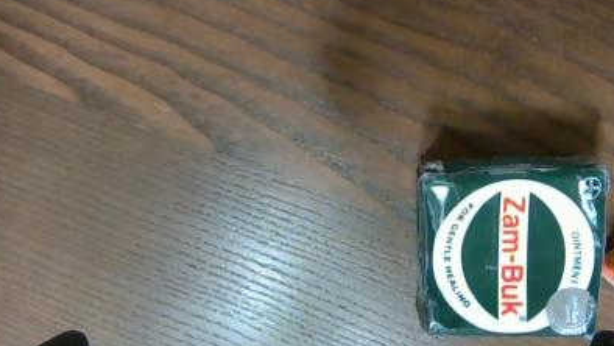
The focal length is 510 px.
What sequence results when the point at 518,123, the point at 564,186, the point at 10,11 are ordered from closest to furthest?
1. the point at 564,186
2. the point at 518,123
3. the point at 10,11

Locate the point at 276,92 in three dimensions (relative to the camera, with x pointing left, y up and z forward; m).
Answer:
(0.012, 0.031, 0.200)

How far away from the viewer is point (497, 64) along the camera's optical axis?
7.26 inches

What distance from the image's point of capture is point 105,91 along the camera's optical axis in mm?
211

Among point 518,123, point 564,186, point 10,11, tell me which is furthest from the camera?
point 10,11

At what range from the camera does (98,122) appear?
214 mm

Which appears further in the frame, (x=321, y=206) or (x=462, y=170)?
(x=321, y=206)

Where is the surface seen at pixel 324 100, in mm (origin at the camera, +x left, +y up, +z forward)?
(-7, 28, 197)

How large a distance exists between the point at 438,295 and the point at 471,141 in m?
0.060

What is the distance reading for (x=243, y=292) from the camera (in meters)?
0.217

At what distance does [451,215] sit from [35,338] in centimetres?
19.7

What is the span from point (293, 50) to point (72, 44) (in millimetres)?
91

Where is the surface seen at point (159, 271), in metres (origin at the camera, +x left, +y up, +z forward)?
(0.063, -0.043, 0.222)

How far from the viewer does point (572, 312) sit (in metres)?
0.170

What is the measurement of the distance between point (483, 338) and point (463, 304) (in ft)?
0.129

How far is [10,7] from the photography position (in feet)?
0.692

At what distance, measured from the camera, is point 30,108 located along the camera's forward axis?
0.217 m

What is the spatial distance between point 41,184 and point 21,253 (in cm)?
3.5

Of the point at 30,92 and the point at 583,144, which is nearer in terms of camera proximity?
the point at 583,144

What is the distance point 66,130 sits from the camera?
21.6 cm

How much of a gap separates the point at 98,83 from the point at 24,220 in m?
0.072

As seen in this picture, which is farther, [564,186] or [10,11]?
[10,11]

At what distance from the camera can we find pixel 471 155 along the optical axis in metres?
0.192
